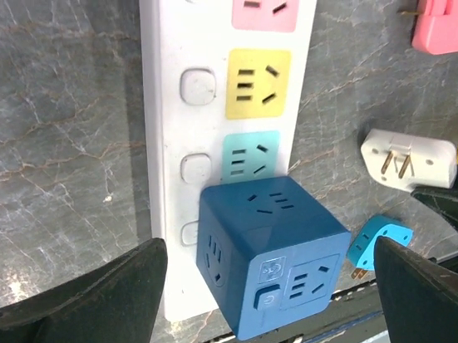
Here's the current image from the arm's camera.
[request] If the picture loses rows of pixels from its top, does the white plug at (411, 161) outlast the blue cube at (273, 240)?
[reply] no
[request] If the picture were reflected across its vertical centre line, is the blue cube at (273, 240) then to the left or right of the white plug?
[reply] right
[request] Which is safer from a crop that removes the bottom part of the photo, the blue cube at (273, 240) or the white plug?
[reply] the white plug
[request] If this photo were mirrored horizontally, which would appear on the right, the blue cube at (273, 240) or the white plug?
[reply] the blue cube
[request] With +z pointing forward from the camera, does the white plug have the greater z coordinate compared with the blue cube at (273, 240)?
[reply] yes
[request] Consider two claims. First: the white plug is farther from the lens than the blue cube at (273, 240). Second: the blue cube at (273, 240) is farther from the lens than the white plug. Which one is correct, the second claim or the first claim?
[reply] the first claim
